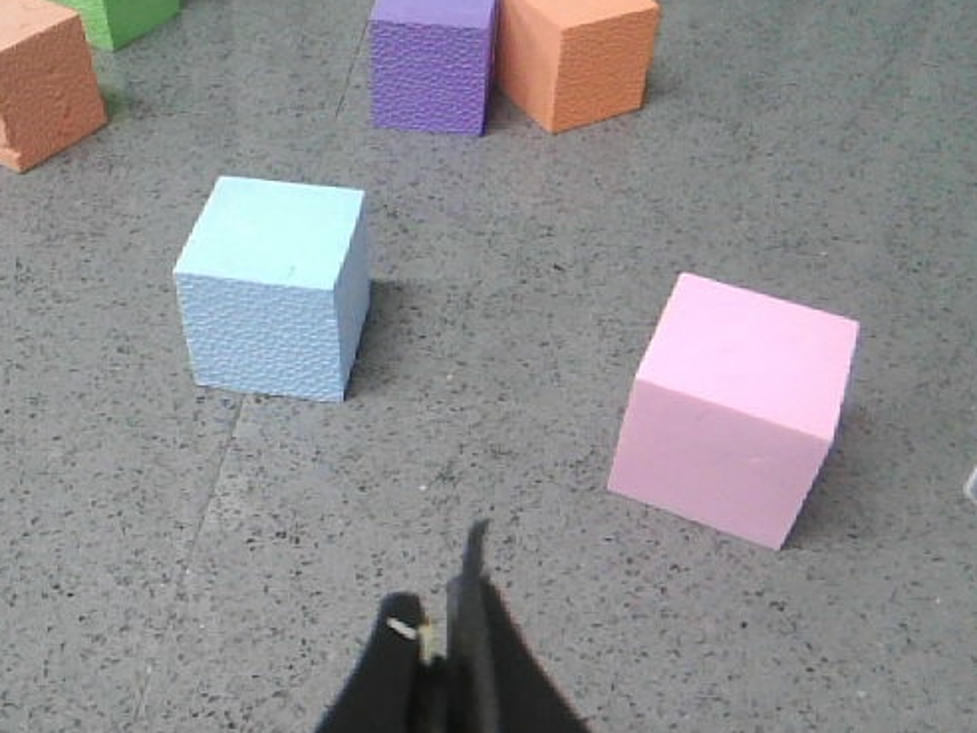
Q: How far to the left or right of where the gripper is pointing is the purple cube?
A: left by 0.2 cm
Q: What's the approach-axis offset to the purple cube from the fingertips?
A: 42.3 cm
